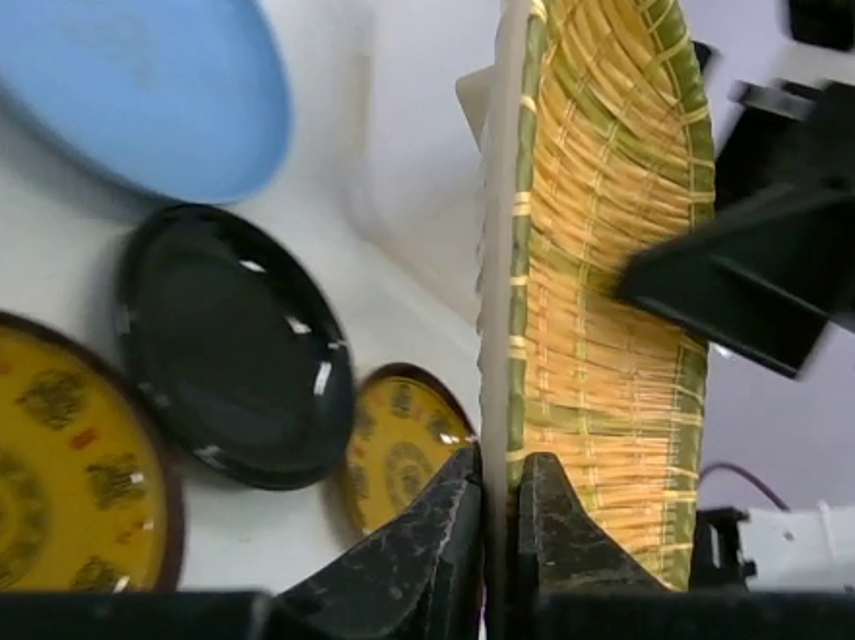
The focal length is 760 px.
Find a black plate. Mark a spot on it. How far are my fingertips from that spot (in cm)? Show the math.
Where the fingertips would meet: pixel (506, 467), depth ≈ 14.9 cm
Black plate: pixel (231, 340), depth ≈ 38.6 cm
Forward = object depth − fingertip depth = 38.6 − 14.9 = 23.7 cm
Right of the fingertips ≈ -14.8 cm
Down from the fingertips ≈ -3.8 cm
Distance = √(forward² + right² + down²) = √(23.7² + (-14.8)² + (-3.8)²) = 28.2 cm
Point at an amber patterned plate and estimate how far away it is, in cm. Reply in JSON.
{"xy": [413, 423], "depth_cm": 51.1}
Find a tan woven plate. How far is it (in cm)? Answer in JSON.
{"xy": [598, 132], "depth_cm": 22.5}
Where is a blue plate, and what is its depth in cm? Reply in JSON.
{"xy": [111, 20], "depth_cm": 38.1}
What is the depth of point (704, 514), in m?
0.612
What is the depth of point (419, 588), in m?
0.079
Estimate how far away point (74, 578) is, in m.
0.286
